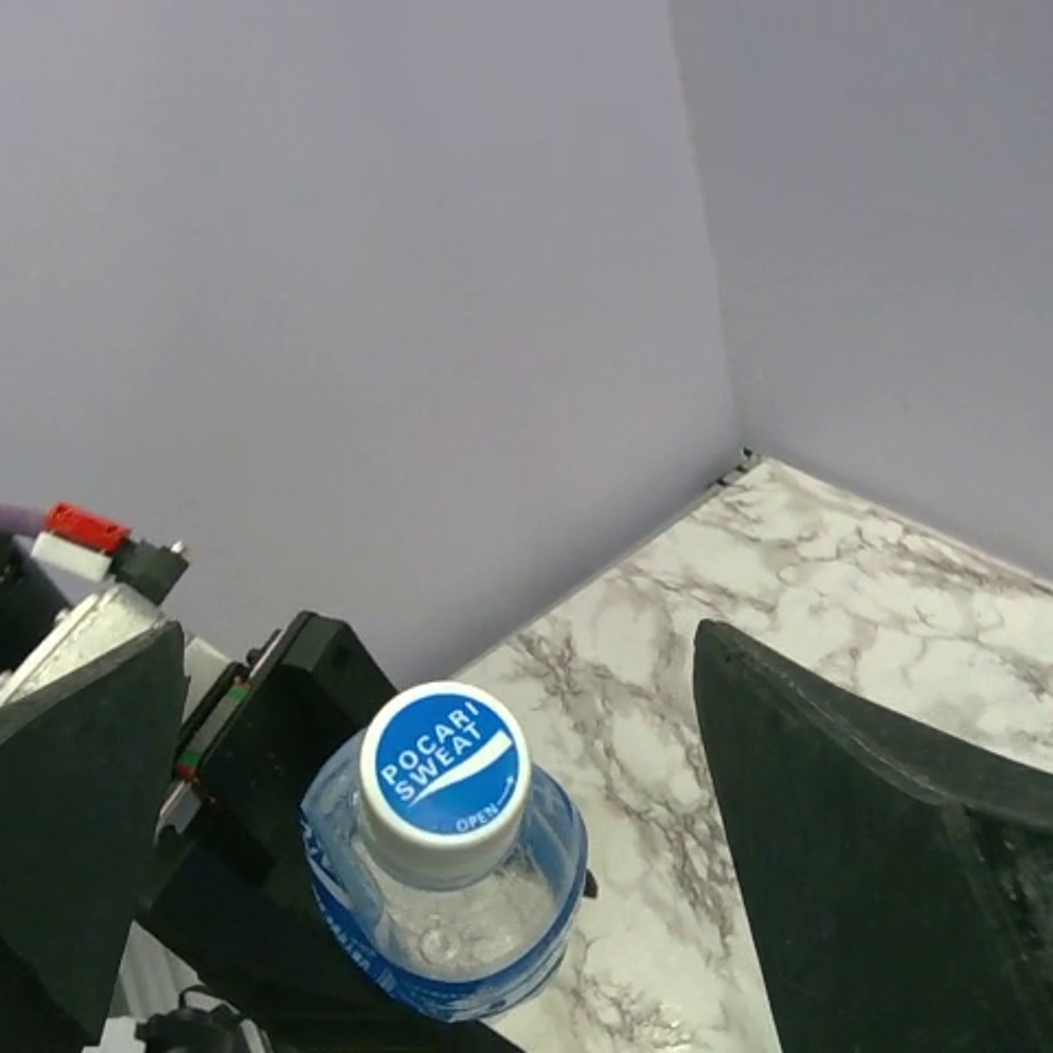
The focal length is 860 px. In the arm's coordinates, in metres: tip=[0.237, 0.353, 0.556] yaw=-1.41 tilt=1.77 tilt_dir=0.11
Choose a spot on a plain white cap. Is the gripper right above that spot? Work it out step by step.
Plain white cap: at (415, 856)
Going straight down, the gripper lands at: (458, 694)
Error right in the picture ≈ -0.010 m
Error up in the picture ≈ -0.026 m
Picture right, in the arm's axes = (cos(yaw), sin(yaw)) = (cos(-1.41), sin(-1.41)) = (0.160, -0.987)
Picture up, in the arm's axes = (-sin(yaw), cos(yaw)) = (0.987, 0.160)
Move = error right × picture right + error up × picture up = -0.010 × (0.160, -0.987) + (-0.026) × (0.987, 0.160) = (-0.027, 0.006) m
New position = tip + move = (0.237, 0.353) + (-0.027, 0.006) = (0.210, 0.359) m
Length of the move = √((-0.027)² + 0.006²) = 0.028 m
Lined up (within 0.02 m)? 0.028 ≥ 0.02, so no
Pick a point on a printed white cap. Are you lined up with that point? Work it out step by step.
Printed white cap: at (446, 762)
Going straight down, the gripper lands at: (458, 694)
Error right in the picture ≈ -0.002 m
Error up in the picture ≈ -0.014 m
Picture right, in the arm's axes = (cos(yaw), sin(yaw)) = (cos(-1.41), sin(-1.41)) = (0.160, -0.987)
Picture up, in the arm's axes = (-sin(yaw), cos(yaw)) = (0.987, 0.160)
Move = error right × picture right + error up × picture up = -0.002 × (0.160, -0.987) + (-0.014) × (0.987, 0.160) = (-0.014, 0.000) m
New position = tip + move = (0.237, 0.353) + (-0.014, 0.000) = (0.223, 0.353) m
Length of the move = √((-0.014)² + 0.000²) = 0.014 m
Lined up (within 0.02 m)? 0.014 < 0.02, so yes
